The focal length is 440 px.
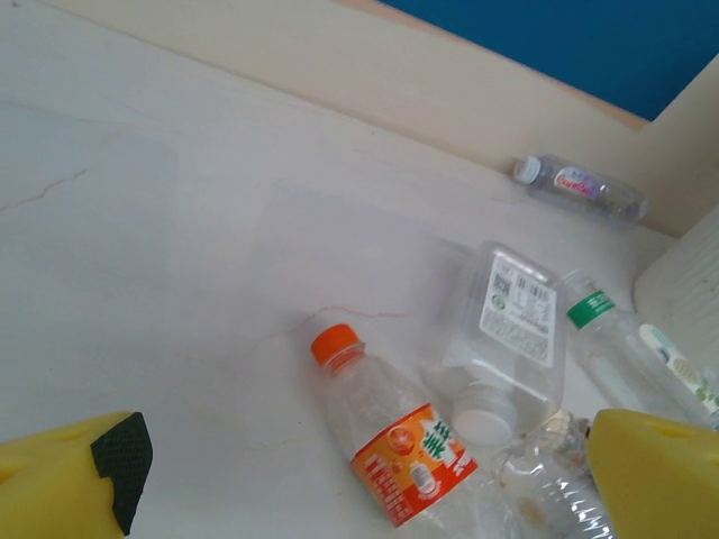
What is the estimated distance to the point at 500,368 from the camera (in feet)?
0.937

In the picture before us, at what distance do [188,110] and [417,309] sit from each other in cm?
28.7

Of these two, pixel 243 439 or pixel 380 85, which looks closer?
pixel 243 439

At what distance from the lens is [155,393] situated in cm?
24.6

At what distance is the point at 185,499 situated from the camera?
21.9 cm

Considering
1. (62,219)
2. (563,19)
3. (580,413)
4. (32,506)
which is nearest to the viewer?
(32,506)

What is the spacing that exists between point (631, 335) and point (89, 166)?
449 millimetres

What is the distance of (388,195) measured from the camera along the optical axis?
1.486 ft

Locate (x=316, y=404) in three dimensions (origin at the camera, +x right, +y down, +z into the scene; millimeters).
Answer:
(-28, 86, 278)

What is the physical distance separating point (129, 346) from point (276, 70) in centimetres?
36.0

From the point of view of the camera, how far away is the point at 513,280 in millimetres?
352

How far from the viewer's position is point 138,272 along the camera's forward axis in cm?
29.1

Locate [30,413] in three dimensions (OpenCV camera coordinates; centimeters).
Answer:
(-16.4, 7.2, 21.8)

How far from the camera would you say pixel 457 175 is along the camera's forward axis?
531mm

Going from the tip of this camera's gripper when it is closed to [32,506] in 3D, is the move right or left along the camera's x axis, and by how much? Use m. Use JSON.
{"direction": "left", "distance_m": 0.050}

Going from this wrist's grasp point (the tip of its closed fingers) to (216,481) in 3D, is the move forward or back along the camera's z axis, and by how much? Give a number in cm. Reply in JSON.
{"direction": "forward", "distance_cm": 13.6}

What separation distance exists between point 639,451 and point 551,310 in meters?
0.284

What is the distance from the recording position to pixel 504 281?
34.6 centimetres

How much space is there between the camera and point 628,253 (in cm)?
56.8

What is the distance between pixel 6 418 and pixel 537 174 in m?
0.545

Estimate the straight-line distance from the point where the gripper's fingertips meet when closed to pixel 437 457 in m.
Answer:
0.146

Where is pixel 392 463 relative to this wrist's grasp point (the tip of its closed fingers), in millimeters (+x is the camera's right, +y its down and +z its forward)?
(15, 62, 126)

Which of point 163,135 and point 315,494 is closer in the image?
point 315,494

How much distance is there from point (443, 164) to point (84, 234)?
1.273ft

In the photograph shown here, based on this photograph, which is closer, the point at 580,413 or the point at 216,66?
the point at 580,413

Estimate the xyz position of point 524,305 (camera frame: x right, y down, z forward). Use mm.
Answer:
(126, 28, 338)

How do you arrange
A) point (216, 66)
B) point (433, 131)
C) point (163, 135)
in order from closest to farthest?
point (163, 135), point (216, 66), point (433, 131)
